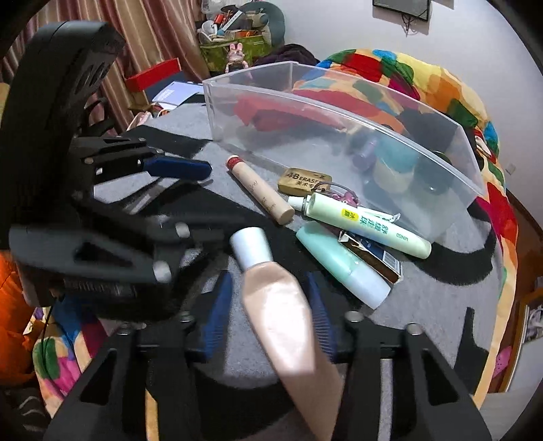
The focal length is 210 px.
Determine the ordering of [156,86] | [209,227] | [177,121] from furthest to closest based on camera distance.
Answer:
[156,86] > [177,121] > [209,227]

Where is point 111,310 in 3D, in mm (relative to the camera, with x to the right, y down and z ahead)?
(-107, 59, 106)

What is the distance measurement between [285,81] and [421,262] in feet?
0.952

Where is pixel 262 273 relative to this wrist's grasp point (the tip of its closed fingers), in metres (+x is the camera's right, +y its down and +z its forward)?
(-0.004, -0.011, -0.018)

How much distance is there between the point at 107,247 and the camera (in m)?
0.066

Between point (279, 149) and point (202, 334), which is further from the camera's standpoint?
point (279, 149)

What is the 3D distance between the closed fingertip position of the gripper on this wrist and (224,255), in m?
0.035

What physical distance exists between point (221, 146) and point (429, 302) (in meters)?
0.245

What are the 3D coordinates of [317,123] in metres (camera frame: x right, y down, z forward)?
(0.036, -0.073, 0.136)

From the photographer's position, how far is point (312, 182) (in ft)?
0.527

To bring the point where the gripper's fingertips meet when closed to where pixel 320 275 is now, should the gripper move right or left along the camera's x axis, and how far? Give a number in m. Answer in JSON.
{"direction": "right", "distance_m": 0.028}

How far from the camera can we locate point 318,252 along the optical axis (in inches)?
4.90

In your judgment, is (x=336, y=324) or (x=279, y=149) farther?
(x=279, y=149)

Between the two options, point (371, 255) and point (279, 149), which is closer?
point (371, 255)

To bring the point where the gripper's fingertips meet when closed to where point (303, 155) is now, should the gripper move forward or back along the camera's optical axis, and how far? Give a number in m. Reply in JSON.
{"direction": "forward", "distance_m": 0.038}

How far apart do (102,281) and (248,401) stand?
0.302ft

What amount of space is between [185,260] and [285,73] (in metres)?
0.281

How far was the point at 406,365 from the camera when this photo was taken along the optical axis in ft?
0.158

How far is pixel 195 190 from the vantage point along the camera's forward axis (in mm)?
177

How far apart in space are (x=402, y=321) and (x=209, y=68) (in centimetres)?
215.1

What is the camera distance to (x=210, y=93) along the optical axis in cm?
17.4

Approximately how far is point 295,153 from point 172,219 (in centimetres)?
11.9

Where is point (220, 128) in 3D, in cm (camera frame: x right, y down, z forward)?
(-5.0, -10.5, 20.7)

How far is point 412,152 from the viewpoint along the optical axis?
101 mm

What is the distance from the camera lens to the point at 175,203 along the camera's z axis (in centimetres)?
16.8

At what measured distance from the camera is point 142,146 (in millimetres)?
147

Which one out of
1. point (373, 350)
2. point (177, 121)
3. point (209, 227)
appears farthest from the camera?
point (177, 121)
